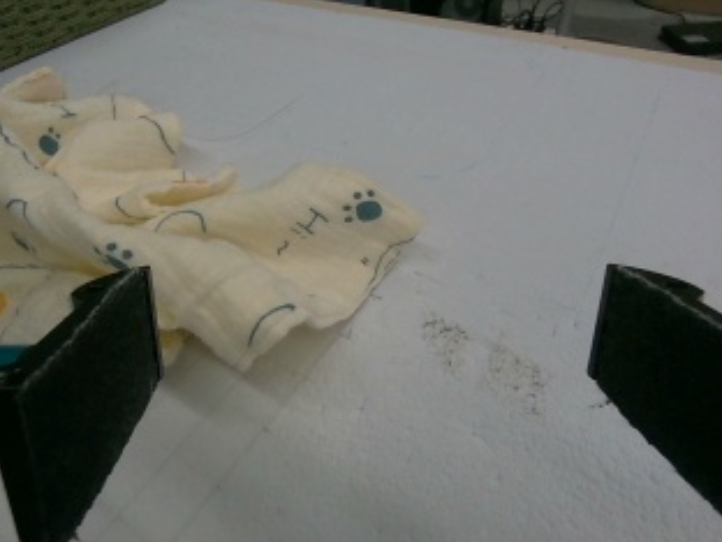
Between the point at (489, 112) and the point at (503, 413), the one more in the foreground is the point at (503, 413).
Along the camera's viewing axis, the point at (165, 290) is 6.4 inches out.
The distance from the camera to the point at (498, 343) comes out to 7.7 inches.
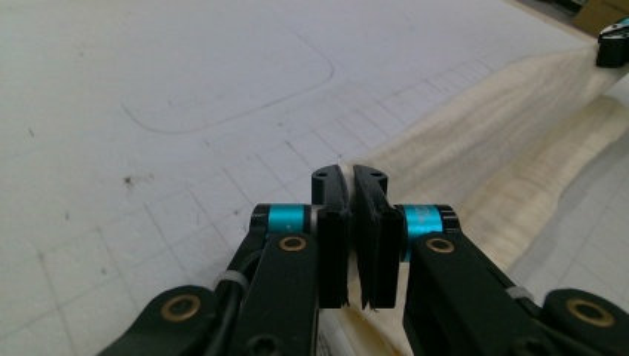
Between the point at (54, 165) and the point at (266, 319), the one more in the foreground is the point at (266, 319).
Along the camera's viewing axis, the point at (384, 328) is 4.1 inches out.
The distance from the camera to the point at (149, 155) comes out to 6.3 inches.
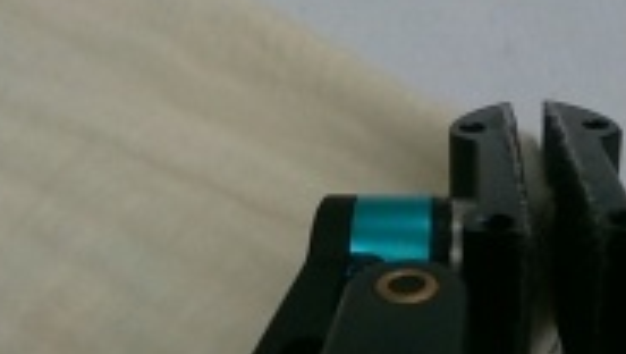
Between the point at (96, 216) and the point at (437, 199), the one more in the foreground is the point at (437, 199).
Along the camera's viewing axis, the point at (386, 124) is 4.4 inches out.
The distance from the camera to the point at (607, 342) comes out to 2.9 inches.
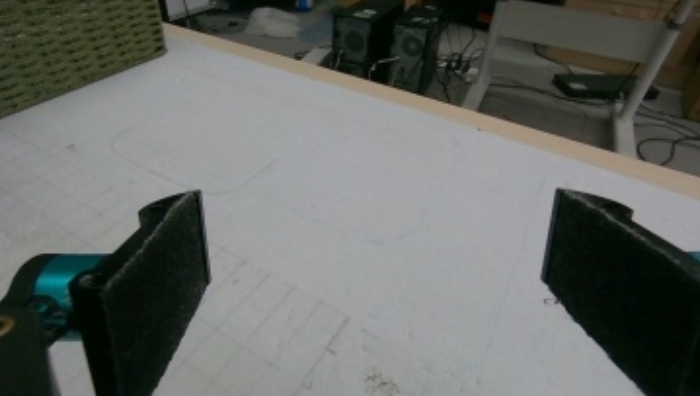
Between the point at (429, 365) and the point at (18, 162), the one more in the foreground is the point at (429, 365).
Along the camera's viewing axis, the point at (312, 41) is 97.0 inches out.
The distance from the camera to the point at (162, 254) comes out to 2.9 inches.
